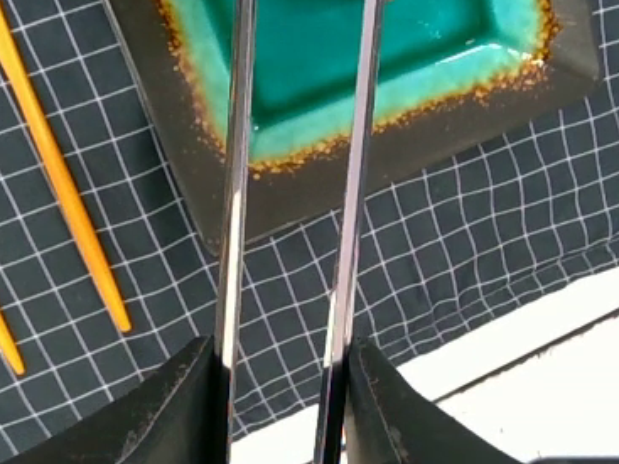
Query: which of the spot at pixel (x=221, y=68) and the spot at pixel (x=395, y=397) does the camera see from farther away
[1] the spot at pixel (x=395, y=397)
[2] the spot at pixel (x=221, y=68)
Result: 2
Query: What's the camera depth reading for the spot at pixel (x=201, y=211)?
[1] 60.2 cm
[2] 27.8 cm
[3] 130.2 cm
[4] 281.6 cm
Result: 2
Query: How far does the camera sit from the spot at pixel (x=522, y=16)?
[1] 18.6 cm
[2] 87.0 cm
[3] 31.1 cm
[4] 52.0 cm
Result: 3
